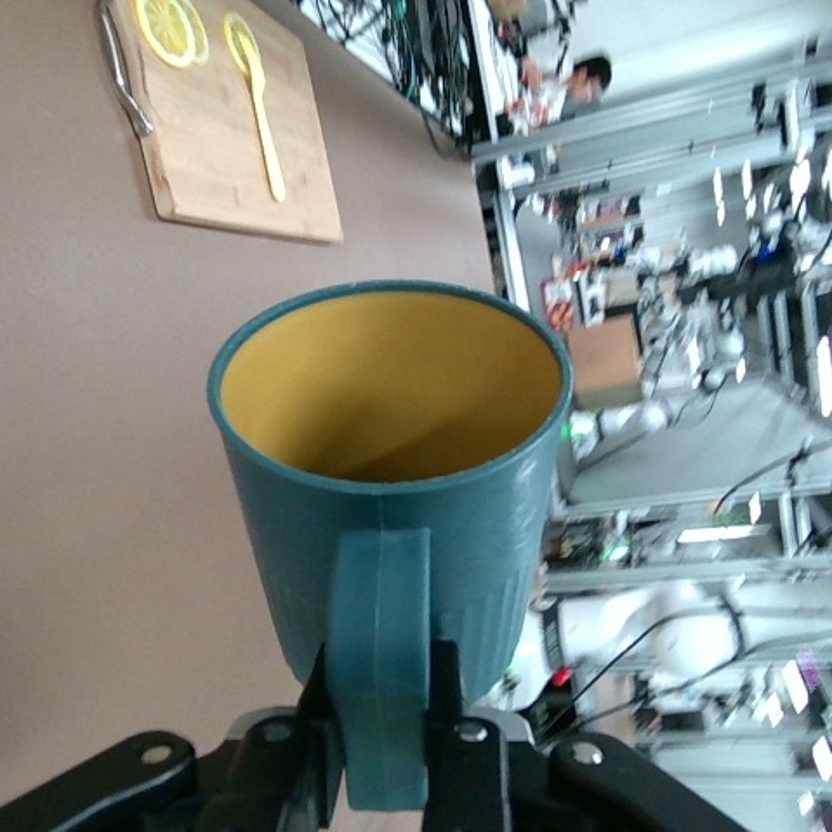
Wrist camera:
In reality, the cup is 7cm wide.
Measured along its longest side, the cup is about 11cm.
The cutting board appears at a camera distance of 57cm.
